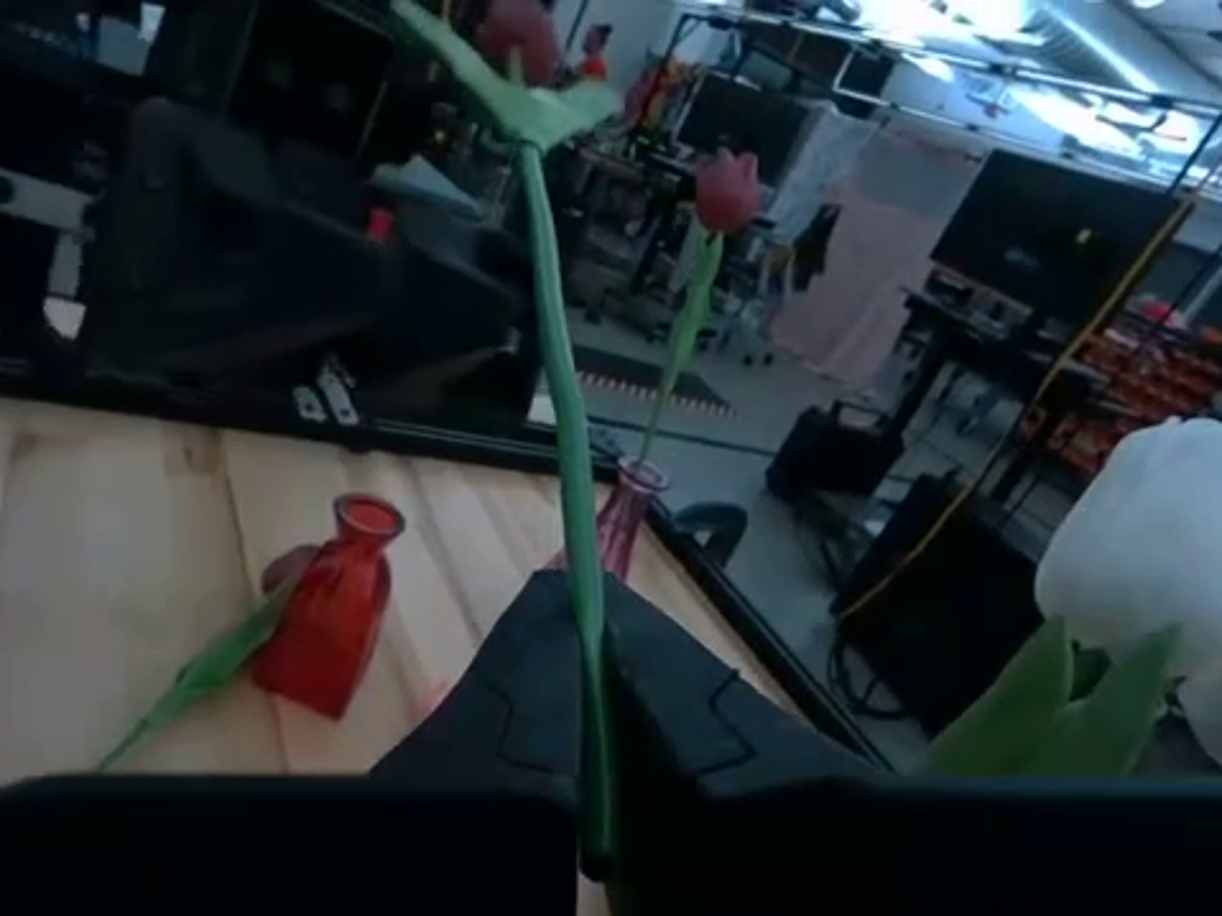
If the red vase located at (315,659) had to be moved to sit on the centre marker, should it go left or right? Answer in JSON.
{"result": "right"}
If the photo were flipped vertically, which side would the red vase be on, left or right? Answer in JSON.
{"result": "left"}
